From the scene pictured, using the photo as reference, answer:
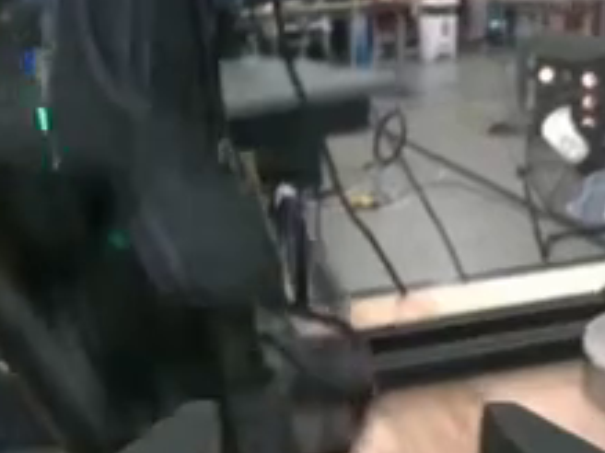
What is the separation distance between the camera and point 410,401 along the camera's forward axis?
0.61 m

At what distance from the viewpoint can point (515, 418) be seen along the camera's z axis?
9.9 cm

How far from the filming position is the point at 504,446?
0.314 feet

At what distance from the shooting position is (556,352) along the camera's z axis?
659mm

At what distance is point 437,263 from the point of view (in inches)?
126.93

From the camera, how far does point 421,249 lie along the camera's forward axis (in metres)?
3.36

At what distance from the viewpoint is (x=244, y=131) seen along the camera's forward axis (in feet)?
3.46

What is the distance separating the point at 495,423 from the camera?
100mm

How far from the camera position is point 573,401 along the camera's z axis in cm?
59.8
